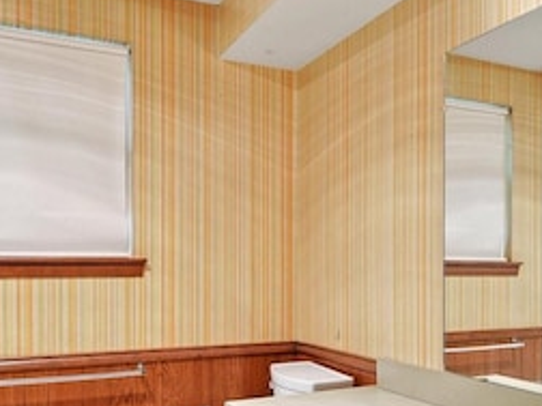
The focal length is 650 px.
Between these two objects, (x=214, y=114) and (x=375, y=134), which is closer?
(x=375, y=134)

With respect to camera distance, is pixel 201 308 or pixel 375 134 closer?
pixel 375 134

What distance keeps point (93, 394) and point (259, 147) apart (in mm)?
1339

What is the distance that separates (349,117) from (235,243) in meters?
0.84

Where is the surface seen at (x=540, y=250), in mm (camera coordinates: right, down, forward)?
(746, 130, 1713)

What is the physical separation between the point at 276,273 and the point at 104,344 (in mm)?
852

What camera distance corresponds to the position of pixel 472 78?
6.51 ft

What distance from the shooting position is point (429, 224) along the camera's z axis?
2166mm

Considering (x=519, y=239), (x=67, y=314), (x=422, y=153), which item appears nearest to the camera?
(x=519, y=239)

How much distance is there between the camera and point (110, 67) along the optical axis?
3.00m

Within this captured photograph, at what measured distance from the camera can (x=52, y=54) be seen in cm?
292

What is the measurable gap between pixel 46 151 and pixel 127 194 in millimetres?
359

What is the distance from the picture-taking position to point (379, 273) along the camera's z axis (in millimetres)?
2443

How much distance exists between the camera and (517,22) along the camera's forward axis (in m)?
1.79

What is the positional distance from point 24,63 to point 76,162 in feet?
1.42

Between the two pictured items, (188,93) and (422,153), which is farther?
(188,93)

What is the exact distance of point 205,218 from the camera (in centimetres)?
309

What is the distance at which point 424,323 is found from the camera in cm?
214

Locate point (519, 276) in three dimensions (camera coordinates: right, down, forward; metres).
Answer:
(0.72, 0.21, 1.79)

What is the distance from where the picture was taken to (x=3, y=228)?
278 centimetres

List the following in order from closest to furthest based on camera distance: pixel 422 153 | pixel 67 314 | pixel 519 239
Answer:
pixel 519 239 → pixel 422 153 → pixel 67 314

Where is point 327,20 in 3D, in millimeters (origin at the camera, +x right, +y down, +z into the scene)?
(235, -697, 2593)

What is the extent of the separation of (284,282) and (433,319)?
3.98ft
